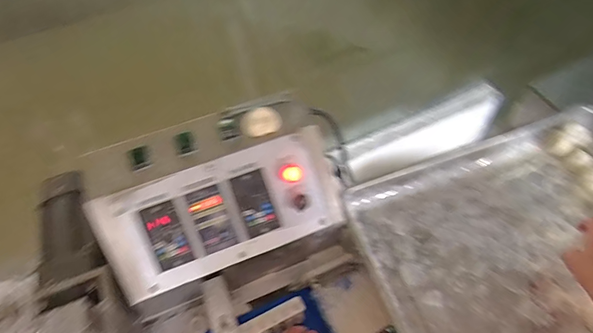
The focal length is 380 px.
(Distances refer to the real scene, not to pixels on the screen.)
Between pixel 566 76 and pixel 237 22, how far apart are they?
107.6 centimetres

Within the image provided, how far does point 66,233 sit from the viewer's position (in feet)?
2.10

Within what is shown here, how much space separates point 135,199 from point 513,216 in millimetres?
636

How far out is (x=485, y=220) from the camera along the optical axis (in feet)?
2.23

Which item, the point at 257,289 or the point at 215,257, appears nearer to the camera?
the point at 215,257

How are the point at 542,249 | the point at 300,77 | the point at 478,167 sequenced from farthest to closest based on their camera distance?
1. the point at 300,77
2. the point at 478,167
3. the point at 542,249

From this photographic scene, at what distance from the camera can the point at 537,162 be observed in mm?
728

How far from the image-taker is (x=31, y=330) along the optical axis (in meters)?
0.47

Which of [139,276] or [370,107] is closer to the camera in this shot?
[139,276]

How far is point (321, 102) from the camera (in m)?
1.56

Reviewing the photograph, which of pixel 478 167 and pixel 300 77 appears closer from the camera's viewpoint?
pixel 478 167

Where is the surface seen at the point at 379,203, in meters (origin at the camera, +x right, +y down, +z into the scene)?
(0.153, 0.067, 0.707)

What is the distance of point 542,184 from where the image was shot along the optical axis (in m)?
0.71

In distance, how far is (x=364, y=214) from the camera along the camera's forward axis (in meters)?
0.70

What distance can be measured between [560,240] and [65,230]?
82.8 centimetres

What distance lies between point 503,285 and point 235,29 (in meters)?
1.25

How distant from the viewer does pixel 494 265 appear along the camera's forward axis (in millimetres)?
635

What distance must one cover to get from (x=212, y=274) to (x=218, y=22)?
45.20 inches

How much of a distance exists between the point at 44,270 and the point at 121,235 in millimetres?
164

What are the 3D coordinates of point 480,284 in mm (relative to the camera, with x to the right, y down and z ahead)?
(301, 193, 621)

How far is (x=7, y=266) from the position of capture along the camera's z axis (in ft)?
6.24

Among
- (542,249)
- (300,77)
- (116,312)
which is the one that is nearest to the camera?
(116,312)

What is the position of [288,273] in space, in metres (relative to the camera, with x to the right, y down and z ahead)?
(-0.013, 0.194, 0.700)
